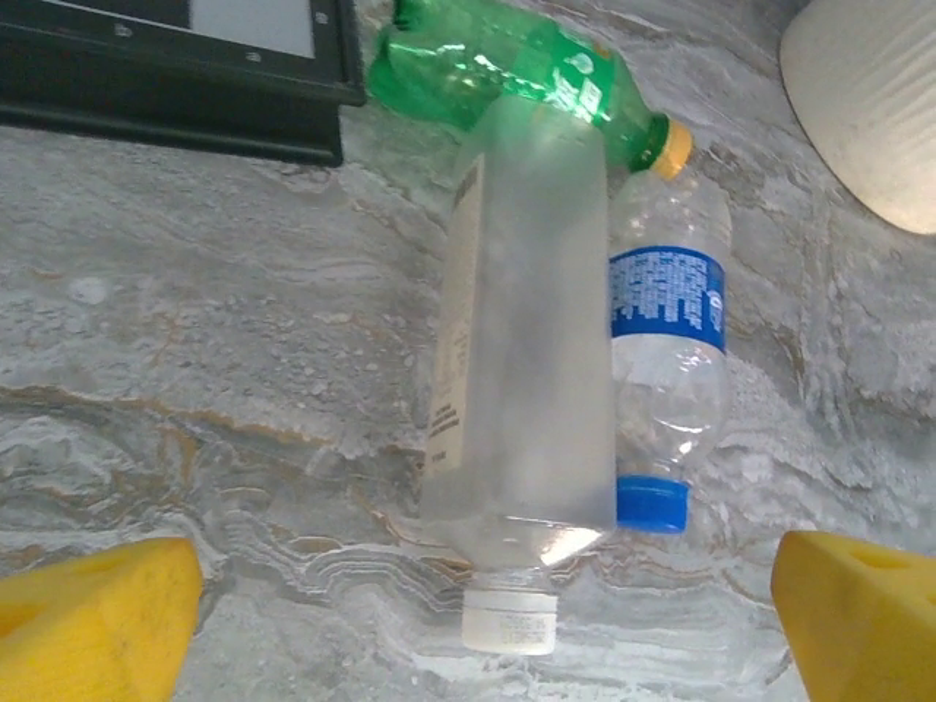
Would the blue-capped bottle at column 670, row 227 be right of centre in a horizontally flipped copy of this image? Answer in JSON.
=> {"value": "no"}
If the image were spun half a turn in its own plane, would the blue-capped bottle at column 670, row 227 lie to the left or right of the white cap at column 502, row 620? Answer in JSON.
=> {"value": "left"}
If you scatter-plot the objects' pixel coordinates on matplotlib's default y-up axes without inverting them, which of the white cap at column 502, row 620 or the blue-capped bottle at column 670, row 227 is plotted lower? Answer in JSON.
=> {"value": "the blue-capped bottle"}
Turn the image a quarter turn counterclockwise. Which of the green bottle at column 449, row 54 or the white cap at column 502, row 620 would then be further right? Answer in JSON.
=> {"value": "the white cap"}
